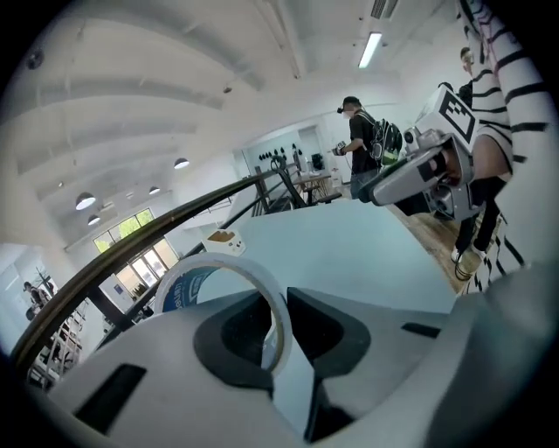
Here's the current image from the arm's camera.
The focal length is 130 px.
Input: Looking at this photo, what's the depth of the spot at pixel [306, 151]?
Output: Approximately 4.683 meters.
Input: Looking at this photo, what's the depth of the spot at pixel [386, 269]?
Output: Approximately 0.255 meters.
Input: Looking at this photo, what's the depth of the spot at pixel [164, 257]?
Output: Approximately 5.466 meters.
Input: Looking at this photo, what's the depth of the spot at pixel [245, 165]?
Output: Approximately 5.124 meters.
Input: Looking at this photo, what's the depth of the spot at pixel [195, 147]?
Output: Approximately 4.332 meters.
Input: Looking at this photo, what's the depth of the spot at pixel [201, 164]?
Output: Approximately 4.661 meters.
